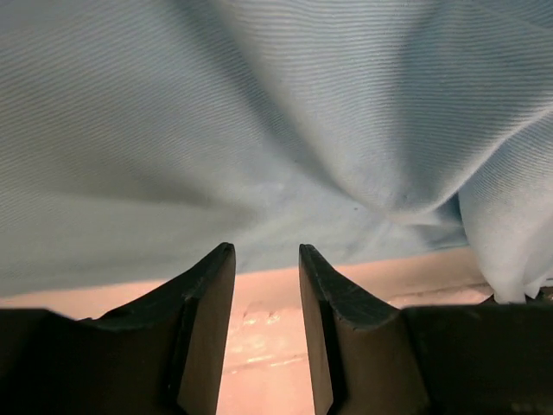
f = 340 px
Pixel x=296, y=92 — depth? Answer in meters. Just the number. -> 0.114
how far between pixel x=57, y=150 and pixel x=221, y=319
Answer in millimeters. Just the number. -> 80
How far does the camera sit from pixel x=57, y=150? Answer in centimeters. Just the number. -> 11.4
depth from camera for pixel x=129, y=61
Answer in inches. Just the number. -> 3.9
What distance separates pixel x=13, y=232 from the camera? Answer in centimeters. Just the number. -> 13.2
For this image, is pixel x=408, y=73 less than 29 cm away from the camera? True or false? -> True
